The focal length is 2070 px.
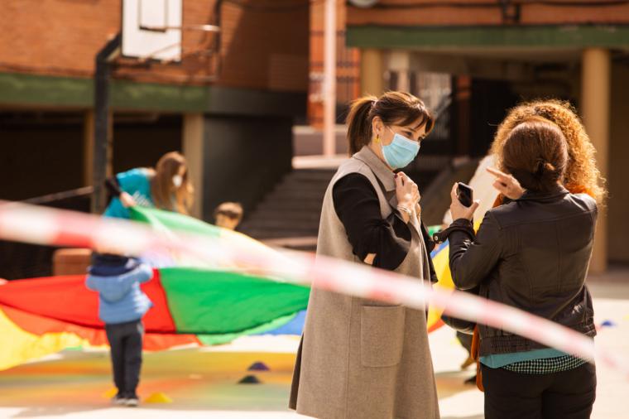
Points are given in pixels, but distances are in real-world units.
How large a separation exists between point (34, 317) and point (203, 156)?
66.1ft

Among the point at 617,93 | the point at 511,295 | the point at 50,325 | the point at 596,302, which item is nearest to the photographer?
the point at 511,295

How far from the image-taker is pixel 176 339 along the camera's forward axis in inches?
620

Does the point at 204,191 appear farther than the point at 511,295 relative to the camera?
Yes

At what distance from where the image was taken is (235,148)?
36787 millimetres

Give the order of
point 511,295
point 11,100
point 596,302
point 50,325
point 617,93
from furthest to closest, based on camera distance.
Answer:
point 617,93 → point 11,100 → point 596,302 → point 50,325 → point 511,295

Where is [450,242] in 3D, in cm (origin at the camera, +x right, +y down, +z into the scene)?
(51, 12, 783)

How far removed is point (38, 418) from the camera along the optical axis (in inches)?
521

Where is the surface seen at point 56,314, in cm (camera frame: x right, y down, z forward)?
(-192, 78, 1544)

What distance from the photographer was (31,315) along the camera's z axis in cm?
1514

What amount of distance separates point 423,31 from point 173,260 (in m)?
14.6

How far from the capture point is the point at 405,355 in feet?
27.0

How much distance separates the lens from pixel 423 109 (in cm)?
833

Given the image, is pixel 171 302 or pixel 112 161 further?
pixel 112 161

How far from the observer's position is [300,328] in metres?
15.6

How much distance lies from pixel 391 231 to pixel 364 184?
12.2 inches

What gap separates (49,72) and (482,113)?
422 inches

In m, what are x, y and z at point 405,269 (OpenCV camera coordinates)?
(0.35, 0.23, 8.06)

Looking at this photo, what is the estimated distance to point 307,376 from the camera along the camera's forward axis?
8.29m

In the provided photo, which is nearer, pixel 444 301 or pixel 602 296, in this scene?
pixel 444 301

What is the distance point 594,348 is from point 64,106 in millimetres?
24651

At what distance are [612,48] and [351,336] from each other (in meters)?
21.4

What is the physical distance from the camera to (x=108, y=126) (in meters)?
25.0
